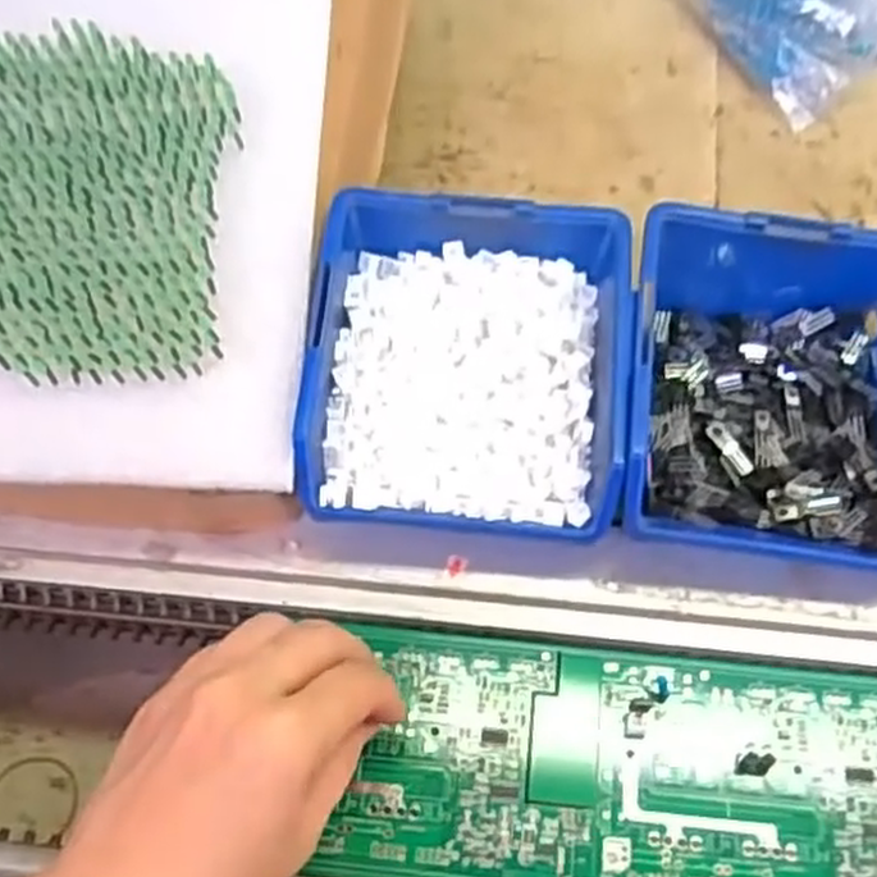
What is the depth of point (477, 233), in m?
0.351
